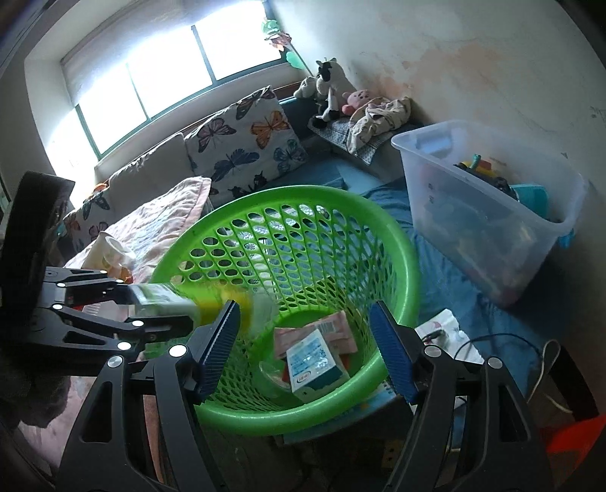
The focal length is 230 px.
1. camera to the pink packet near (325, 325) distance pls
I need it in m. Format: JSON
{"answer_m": 0.374}
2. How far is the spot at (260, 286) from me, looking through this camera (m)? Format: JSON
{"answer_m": 0.362}
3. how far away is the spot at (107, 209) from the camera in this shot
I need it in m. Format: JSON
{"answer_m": 1.032}
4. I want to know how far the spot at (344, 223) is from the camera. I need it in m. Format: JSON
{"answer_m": 0.273}
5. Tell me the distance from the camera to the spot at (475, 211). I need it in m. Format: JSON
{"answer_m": 0.339}
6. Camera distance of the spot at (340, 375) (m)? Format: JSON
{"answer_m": 0.245}
